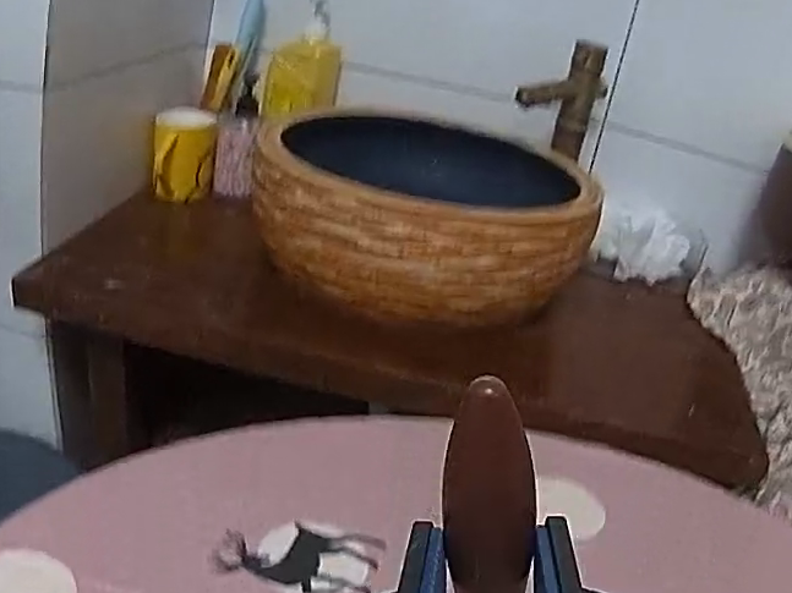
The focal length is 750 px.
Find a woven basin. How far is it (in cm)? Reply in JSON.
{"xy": [403, 217], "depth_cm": 63.9}
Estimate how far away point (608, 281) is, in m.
0.97
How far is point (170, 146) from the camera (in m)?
0.87
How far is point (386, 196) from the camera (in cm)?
64.3
